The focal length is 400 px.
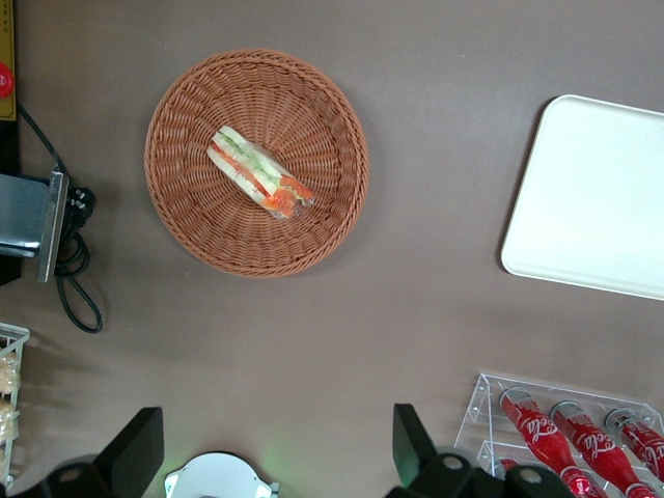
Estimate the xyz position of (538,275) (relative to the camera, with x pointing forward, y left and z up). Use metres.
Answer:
(0.620, -0.316, -0.033)

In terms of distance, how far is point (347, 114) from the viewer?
1.672ft

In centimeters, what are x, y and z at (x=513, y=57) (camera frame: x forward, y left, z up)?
(54.3, -24.2, 26.7)

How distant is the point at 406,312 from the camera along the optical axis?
0.640m

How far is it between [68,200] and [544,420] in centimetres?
75.6

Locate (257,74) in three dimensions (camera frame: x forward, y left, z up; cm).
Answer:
(51.8, 9.9, 23.2)

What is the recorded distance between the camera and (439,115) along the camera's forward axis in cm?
56.2

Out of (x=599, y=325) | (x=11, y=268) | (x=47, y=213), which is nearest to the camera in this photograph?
(x=47, y=213)

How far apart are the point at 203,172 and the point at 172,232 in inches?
3.74

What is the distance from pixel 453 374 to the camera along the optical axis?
0.670 metres

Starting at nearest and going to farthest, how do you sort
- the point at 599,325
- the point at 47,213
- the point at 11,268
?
the point at 47,213 < the point at 11,268 < the point at 599,325

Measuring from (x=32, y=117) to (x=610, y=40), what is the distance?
0.796m

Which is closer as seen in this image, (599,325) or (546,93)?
(546,93)

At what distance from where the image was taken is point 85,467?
105 mm

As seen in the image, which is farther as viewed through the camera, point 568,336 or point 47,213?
point 568,336

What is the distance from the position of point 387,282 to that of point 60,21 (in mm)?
572

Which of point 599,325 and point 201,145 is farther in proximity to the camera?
point 599,325

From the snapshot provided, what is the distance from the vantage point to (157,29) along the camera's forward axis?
1.738ft

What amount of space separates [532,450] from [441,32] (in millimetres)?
599

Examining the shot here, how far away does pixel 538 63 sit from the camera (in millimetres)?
545

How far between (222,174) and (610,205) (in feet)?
1.870

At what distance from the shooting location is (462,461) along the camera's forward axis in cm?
10.4

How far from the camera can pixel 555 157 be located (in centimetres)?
57.5
